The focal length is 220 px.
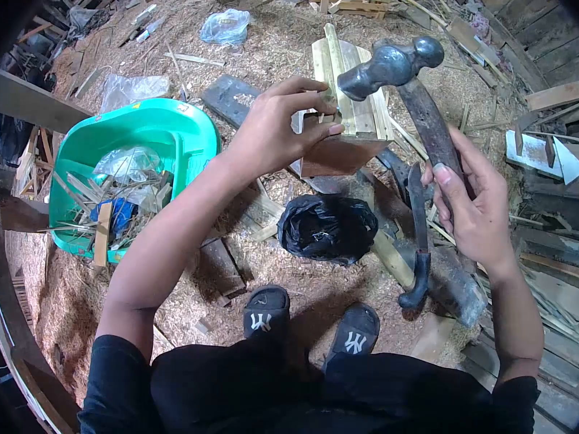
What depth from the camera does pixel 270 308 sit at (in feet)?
1.745

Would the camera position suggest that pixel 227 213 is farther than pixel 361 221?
Yes

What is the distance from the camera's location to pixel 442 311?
49.3 cm

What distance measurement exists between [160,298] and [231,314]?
0.370 metres

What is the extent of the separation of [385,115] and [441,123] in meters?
0.130

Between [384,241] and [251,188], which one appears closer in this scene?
[384,241]

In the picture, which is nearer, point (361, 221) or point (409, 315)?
point (361, 221)

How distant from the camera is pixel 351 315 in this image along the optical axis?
0.515 m

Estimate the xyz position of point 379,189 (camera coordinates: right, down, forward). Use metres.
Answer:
(0.210, -0.064, 0.488)

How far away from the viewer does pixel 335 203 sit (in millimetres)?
483

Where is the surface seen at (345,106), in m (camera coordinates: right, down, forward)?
(0.073, -0.148, 0.263)

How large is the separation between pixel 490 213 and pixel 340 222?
0.354 meters

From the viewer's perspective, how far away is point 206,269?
572mm

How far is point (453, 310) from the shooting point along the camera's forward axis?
45.8 centimetres

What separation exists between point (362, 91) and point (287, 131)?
88 millimetres

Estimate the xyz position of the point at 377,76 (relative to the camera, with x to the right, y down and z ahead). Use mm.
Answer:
(74, -124, 154)

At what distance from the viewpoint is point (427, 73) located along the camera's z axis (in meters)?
0.617

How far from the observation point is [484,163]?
13.2 centimetres

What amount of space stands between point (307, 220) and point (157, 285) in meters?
0.365

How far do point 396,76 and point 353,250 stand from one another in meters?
0.383

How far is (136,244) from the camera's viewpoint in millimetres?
216
